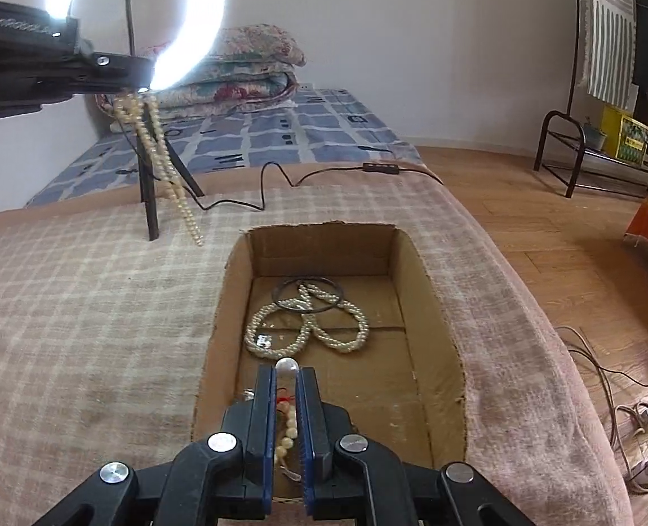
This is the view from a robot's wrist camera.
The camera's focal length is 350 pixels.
Operator: Camera-wise, point (372,129) or point (571,201), which is closer?
[A] point (571,201)
[B] point (372,129)
Robot: [B] point (372,129)
Operator: the depth at point (47,339)?
[A] 5.7 inches
[B] 11.7 inches
Robot: [B] 11.7 inches
Operator: In this image, which is closer: point (462,289) or point (407,93)?
[A] point (462,289)
[B] point (407,93)
Robot: [A] point (462,289)
